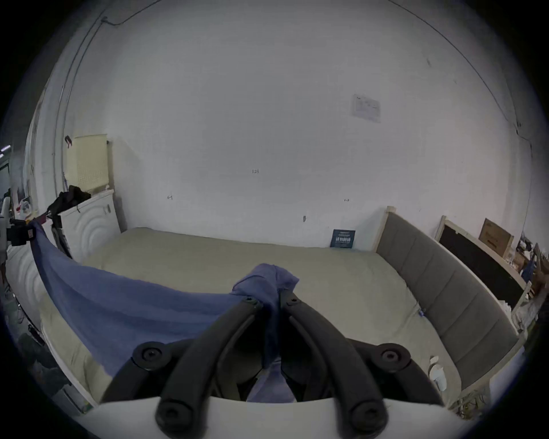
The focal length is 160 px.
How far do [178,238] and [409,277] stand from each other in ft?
4.956

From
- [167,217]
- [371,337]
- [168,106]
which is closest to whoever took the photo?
[371,337]

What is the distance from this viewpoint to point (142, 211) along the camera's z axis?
1101mm

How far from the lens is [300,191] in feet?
3.362

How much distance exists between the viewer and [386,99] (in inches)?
29.36

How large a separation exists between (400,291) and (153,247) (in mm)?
1503

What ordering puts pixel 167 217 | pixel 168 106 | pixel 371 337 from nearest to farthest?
1. pixel 371 337
2. pixel 168 106
3. pixel 167 217

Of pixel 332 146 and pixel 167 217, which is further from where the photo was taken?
pixel 167 217

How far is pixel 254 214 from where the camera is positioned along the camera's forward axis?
3.573 feet

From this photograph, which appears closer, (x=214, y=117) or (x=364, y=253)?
(x=214, y=117)

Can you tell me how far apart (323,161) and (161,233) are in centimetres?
130.1

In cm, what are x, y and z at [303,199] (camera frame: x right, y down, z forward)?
(19.1, -13.1, 104.4)

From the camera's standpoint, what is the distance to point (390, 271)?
789 millimetres

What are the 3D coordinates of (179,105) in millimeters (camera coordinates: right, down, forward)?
(-649, -785, 802)

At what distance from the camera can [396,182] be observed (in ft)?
3.180

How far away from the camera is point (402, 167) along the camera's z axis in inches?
36.40

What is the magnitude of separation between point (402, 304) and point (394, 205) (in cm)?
77.7

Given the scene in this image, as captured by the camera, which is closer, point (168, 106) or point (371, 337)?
point (371, 337)

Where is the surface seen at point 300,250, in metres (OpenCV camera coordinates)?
(0.172, 0.203, 1.072)

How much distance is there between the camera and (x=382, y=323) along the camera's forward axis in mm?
488

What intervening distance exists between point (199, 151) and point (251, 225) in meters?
0.618

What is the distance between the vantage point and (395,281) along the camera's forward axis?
69.8cm

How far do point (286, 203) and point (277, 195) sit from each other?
0.077 metres
